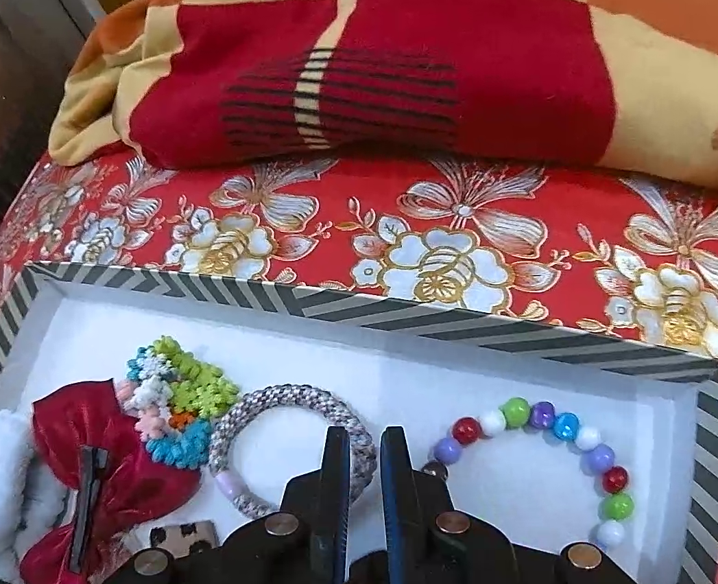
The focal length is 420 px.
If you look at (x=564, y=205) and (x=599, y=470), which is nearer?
(x=599, y=470)

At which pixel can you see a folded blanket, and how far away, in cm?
[422, 39], 17.8 cm

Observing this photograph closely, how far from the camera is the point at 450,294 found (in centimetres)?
16.7

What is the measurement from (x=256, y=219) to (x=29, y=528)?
19.0 cm

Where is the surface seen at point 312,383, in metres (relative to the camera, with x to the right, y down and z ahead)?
(-0.018, 0.034, 0.156)

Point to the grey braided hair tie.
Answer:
(284, 416)

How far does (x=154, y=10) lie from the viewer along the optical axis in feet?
0.760

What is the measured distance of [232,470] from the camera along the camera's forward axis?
0.474ft

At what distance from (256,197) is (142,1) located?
0.233m

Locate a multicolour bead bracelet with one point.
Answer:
(552, 437)

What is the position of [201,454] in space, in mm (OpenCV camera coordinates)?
(-60, 60, 144)

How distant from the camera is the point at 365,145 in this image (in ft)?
0.725

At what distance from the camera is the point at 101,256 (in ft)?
0.756

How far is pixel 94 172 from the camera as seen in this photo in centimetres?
29.1

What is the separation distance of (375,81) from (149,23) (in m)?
0.194

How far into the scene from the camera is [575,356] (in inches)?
4.76

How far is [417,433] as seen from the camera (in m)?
0.139

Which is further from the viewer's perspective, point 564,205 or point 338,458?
point 564,205

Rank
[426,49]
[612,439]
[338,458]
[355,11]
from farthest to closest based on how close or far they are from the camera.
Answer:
1. [355,11]
2. [426,49]
3. [612,439]
4. [338,458]

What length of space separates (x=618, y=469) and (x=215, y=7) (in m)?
0.340
